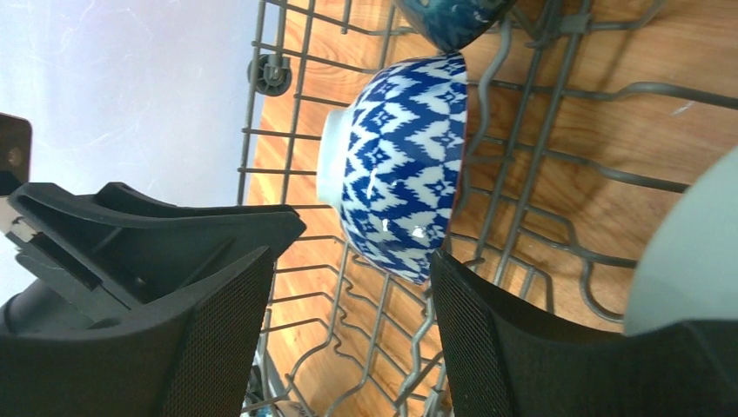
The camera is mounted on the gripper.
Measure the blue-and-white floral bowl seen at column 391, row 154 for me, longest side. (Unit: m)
0.087 meters
